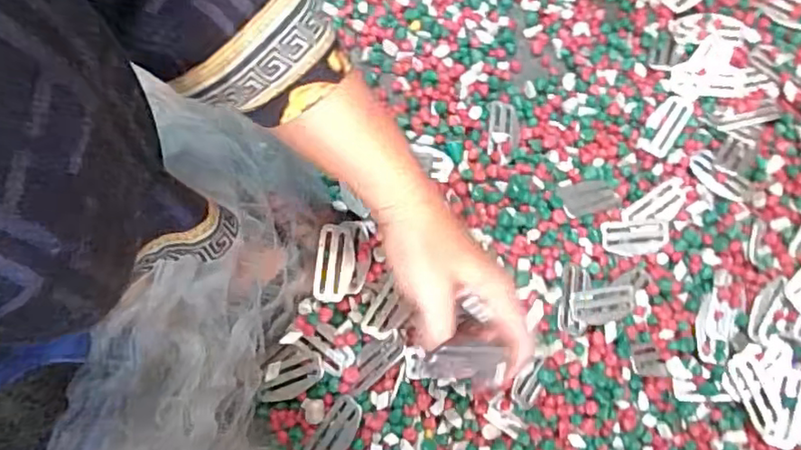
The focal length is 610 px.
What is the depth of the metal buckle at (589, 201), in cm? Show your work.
Endpoints: (562, 205), (615, 191)
Actual span ≈ 4.6 cm
Span in pixels = √((615 - 562)² + (205 - 191)²) = 55 px
Distance from the camera = focal length × actual span / span in pixels = 610 × 4.6 / 55 = 51.0 cm
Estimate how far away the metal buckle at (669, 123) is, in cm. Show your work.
Endpoints: (682, 96), (647, 152)
Actual span ≈ 5.8 cm
Span in pixels = √((682 - 647)² + (152 - 96)²) = 66 px
Distance from the camera = focal length × actual span / span in pixels = 610 × 5.8 / 66 = 53.6 cm
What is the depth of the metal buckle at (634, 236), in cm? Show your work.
Endpoints: (601, 240), (669, 237)
Actual span ≈ 5.7 cm
Span in pixels = √((669 - 601)² + (240 - 237)²) = 68 px
Distance from the camera = focal length × actual span / span in pixels = 610 × 5.7 / 68 = 51.1 cm
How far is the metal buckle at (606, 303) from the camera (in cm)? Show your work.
Endpoints: (570, 311), (635, 300)
Actual span ≈ 5.2 cm
Span in pixels = √((635 - 570)² + (311 - 300)²) = 66 px
Distance from the camera = focal length × actual span / span in pixels = 610 × 5.2 / 66 = 48.1 cm
